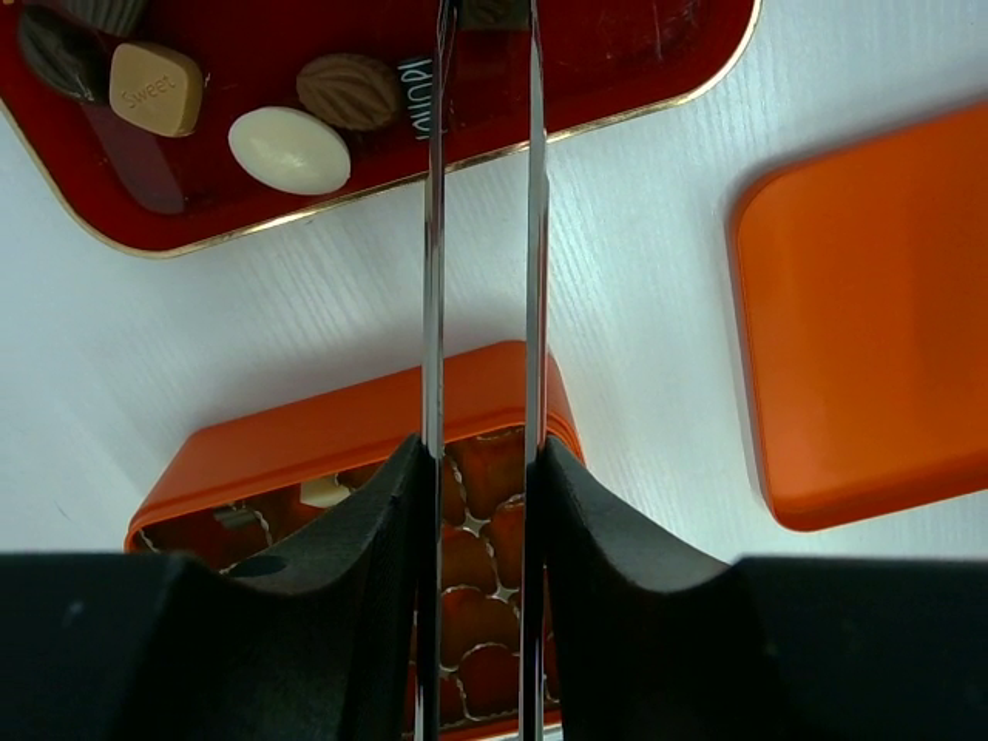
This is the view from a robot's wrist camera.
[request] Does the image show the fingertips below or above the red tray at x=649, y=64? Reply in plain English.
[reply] The fingertips appear below the red tray at x=649, y=64 in the image.
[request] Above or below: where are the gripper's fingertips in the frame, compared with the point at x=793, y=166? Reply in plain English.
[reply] In the frame, the gripper's fingertips are below the point at x=793, y=166.
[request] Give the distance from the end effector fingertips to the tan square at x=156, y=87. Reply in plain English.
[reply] Straight-line range from the fingertips to the tan square at x=156, y=87: 16.1 centimetres.
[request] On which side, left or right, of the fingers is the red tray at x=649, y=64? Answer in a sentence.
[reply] With respect to the fingers, the red tray at x=649, y=64 is located on the right.
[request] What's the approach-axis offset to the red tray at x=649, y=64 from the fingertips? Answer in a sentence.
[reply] Ignoring sideways offset, the red tray at x=649, y=64 is ahead of the fingertips along the approach axis by 13.1 centimetres.
